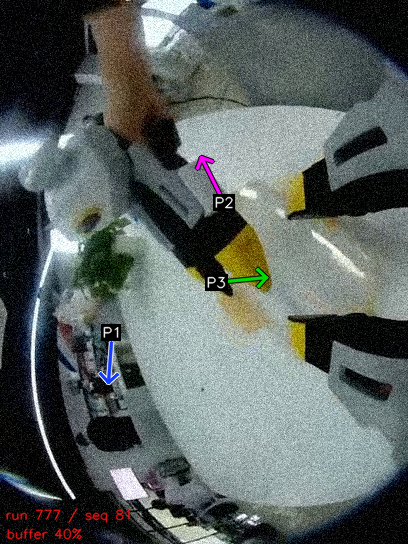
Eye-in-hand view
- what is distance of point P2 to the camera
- 366 mm
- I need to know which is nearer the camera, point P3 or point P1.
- point P3
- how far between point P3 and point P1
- 4477 mm
